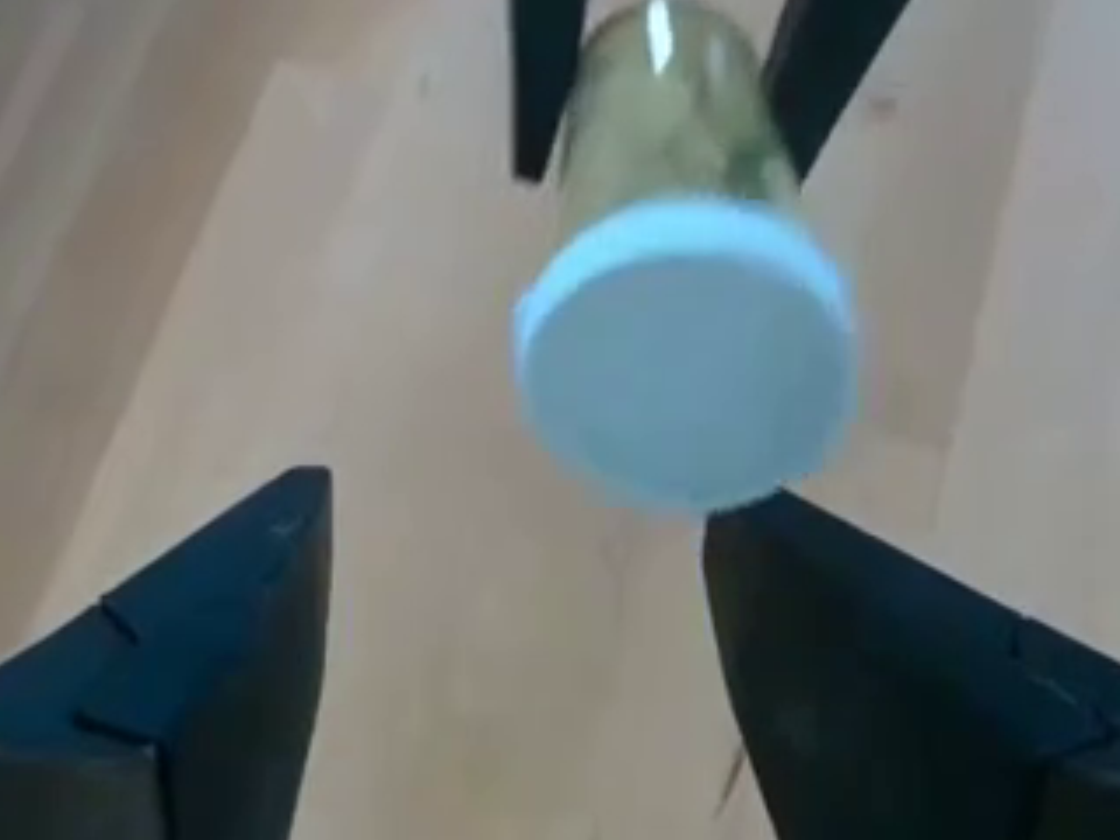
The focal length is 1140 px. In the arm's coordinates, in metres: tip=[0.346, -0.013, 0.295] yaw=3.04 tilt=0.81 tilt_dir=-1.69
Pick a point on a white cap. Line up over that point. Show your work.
White cap: at (680, 355)
Spot straight below the gripper: (523, 535)
Offset right in the image ≈ 0.009 m
Offset up in the image ≈ 0.006 m
Image right, in the arm's axes = (cos(yaw), sin(yaw)) = (cos(3.04), sin(3.04)) = (-0.995, 0.101)
Image up, in the arm's axes = (-sin(yaw), cos(yaw)) = (-0.101, -0.995)
Move = offset right · image right + offset up · image up = 0.009 · (-0.995, 0.101) + 0.006 · (-0.101, -0.995) = (-0.010, -0.005) m
Target = tip + move = (0.346, -0.013) + (-0.010, -0.005) = (0.336, -0.018) m
Length of the move = √((-0.010)² + (-0.005)²) = 0.011 m
Already lined up (within 0.02 m)? 0.011 < 0.02, so yes
